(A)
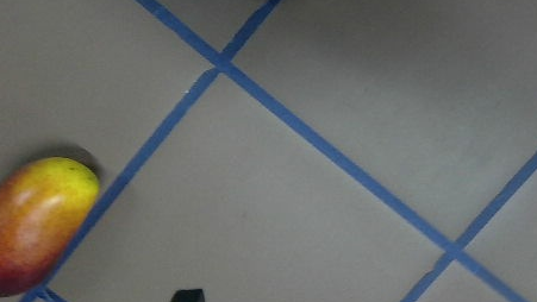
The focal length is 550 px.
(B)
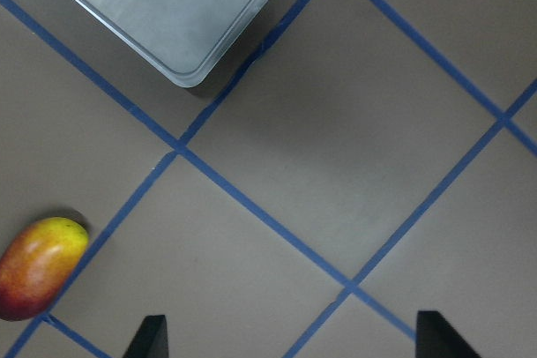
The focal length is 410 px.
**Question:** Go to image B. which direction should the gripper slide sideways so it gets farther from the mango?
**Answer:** Right

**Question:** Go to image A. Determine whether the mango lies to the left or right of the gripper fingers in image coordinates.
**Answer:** Left

